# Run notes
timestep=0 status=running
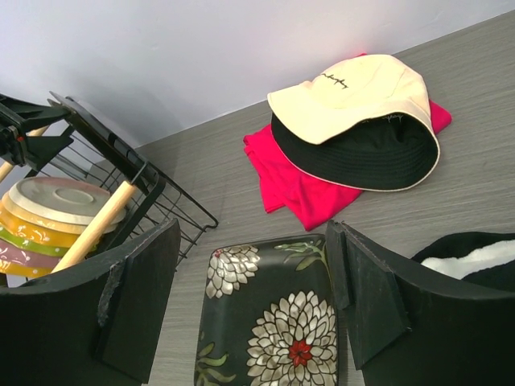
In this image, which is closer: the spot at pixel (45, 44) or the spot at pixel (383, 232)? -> The spot at pixel (383, 232) is closer to the camera.
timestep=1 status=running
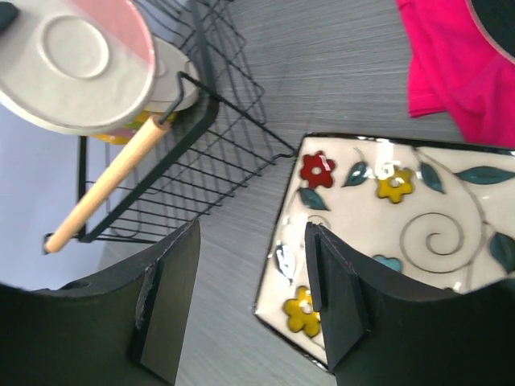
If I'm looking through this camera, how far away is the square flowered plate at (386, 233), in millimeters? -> Around 270mm.
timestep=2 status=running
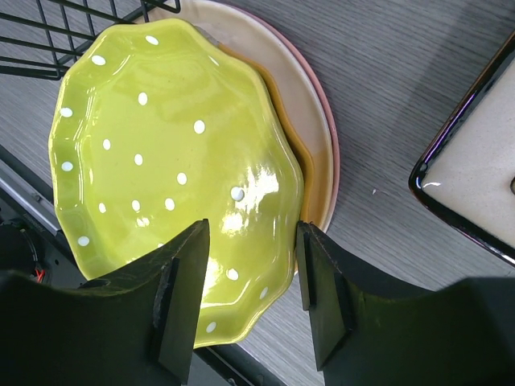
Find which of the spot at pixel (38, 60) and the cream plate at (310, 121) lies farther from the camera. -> The farther one is the spot at pixel (38, 60).
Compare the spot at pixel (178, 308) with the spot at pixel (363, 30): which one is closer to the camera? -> Looks like the spot at pixel (178, 308).
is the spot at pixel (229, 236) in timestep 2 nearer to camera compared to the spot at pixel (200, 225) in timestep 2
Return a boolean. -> False
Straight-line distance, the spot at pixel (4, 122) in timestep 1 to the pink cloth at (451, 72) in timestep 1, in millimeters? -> I'd say 746mm.
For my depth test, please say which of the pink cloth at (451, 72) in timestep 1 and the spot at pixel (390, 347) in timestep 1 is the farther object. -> The pink cloth at (451, 72) in timestep 1 is further away.
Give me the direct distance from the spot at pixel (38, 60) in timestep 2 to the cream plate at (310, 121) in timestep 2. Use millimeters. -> Roughly 269mm in a straight line.
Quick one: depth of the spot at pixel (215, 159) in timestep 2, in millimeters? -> 180mm from the camera.
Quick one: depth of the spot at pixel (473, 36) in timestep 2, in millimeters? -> I'd say 154mm.
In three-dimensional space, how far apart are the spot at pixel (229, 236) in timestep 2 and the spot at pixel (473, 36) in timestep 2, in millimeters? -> My estimate is 164mm.
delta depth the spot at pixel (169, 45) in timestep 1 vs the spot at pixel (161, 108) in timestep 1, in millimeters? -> The spot at pixel (169, 45) in timestep 1 is 78mm farther back.
